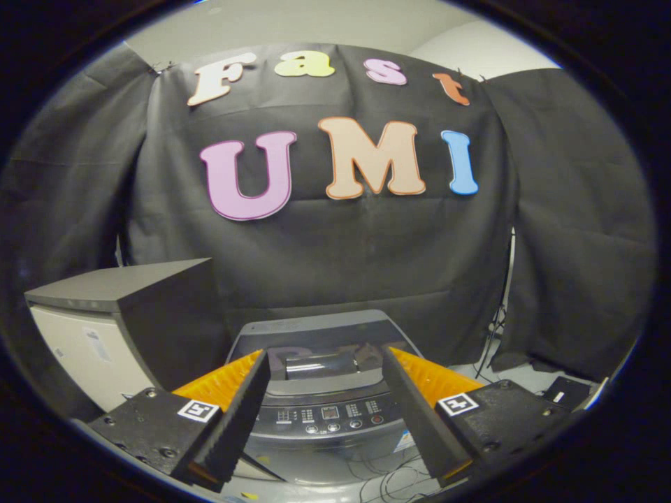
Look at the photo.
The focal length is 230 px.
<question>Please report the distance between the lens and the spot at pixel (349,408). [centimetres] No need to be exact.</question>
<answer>Around 25 cm</answer>
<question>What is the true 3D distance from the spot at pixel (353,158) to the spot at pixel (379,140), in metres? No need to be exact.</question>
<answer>Around 0.12 m</answer>
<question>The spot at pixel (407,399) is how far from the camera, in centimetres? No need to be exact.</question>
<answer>Around 9 cm</answer>
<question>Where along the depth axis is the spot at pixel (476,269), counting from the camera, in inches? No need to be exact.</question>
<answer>Around 30 in</answer>
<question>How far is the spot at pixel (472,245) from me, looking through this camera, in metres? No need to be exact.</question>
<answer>Around 0.74 m</answer>
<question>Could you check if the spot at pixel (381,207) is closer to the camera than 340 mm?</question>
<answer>Nope</answer>
